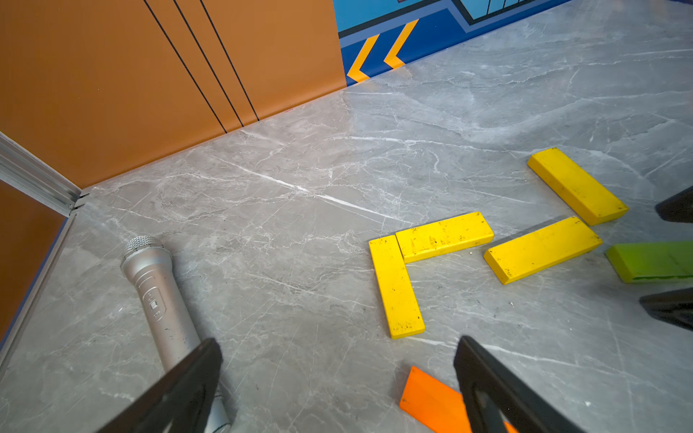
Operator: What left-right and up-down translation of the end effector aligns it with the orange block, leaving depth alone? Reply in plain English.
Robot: The end effector points straight at the orange block after shifting 6.8 centimeters to the right and 10.9 centimeters down.
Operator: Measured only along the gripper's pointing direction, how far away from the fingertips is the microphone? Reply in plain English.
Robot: Only counting the approach direction, the microphone is forward of the fingertip plane by 16.0 centimeters.
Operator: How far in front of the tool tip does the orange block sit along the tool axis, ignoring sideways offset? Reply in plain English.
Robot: Ignoring sideways offset, the orange block is ahead of the fingertips along the tool axis by 3.7 centimeters.
